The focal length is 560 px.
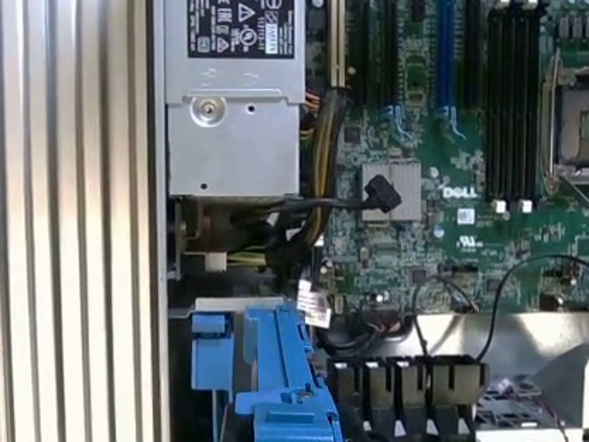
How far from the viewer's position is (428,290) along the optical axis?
1.431 feet

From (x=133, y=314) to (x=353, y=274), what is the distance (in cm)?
17.4

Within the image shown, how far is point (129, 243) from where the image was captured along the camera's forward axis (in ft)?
1.40

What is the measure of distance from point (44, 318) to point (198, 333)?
208 millimetres

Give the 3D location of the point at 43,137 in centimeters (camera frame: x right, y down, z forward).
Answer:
(-19.4, -6.5, 42.1)

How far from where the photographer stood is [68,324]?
1.378 ft

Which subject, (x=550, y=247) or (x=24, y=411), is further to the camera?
(x=550, y=247)

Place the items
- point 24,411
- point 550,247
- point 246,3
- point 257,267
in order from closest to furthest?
point 246,3, point 257,267, point 24,411, point 550,247

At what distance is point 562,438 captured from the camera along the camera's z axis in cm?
36.1

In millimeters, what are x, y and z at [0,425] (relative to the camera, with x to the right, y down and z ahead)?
(-235, 163, 413)

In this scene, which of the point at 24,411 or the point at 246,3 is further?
the point at 24,411

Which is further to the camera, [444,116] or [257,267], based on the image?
[444,116]

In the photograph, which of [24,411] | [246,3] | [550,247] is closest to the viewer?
[246,3]

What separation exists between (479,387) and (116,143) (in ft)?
1.03

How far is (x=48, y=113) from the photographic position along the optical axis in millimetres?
422

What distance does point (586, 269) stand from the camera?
451 millimetres

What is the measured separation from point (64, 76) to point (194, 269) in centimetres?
22.1

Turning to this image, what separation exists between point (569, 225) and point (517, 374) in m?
0.12

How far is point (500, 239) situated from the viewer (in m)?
0.44

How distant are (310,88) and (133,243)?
178mm

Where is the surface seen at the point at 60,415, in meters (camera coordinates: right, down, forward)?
(-0.187, 0.156, 0.418)

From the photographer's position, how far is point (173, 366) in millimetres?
287

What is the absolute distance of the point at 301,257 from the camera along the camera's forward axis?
0.36 metres
